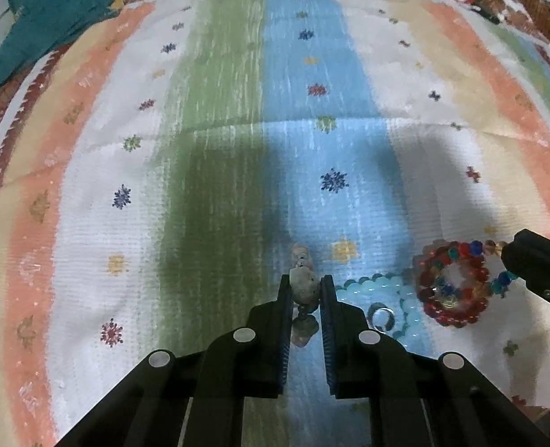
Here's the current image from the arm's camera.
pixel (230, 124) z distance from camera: 24.5cm
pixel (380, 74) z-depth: 26.8cm
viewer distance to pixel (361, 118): 24.3cm
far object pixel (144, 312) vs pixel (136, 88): Pixel (136, 88)
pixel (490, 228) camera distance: 19.6cm
